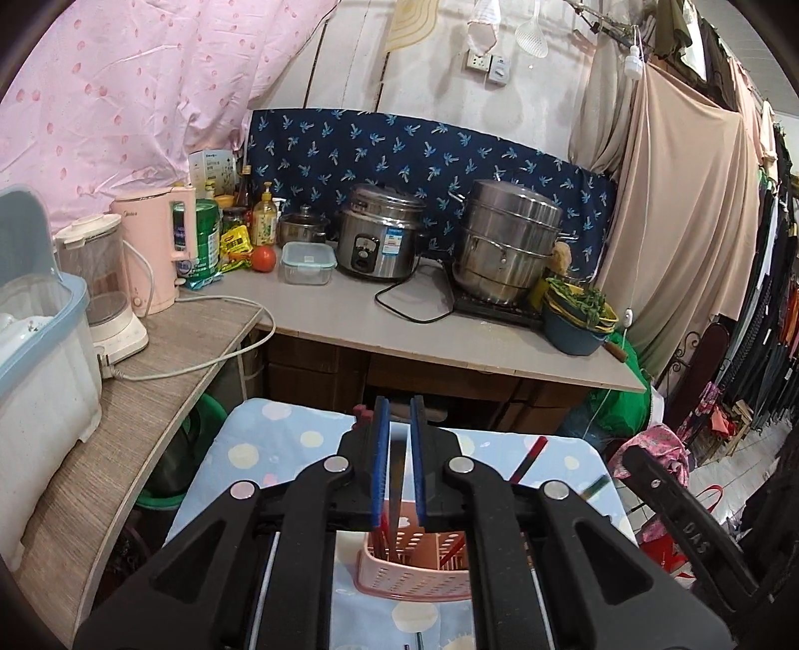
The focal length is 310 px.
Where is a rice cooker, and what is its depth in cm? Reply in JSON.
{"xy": [381, 240], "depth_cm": 81.6}
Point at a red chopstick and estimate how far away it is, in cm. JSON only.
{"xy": [539, 445], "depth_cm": 21.5}
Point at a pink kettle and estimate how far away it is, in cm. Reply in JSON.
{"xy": [148, 231], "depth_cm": 40.9}
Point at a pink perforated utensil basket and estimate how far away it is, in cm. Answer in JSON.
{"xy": [420, 581], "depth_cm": 19.6}
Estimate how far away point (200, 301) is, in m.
0.563
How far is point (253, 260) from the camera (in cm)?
78.7
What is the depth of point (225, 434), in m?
0.392
